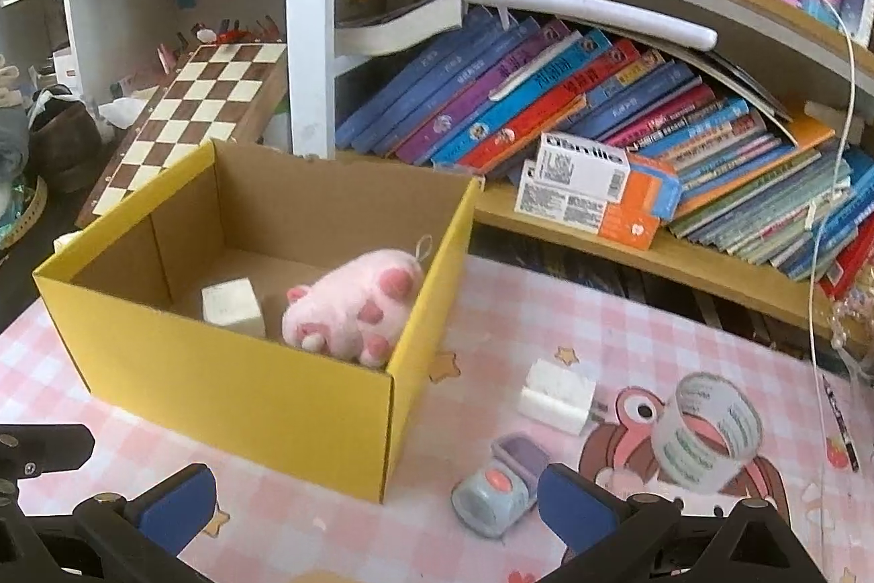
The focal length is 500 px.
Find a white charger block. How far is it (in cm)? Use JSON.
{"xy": [556, 395], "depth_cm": 32.5}
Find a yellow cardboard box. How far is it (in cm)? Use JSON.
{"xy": [230, 385], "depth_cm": 25.6}
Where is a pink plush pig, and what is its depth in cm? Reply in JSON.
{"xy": [351, 305], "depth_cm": 33.0}
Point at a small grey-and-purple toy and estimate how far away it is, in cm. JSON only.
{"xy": [495, 486], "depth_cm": 26.1}
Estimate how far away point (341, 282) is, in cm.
34.1
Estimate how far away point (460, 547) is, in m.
0.275
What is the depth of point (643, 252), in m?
0.442
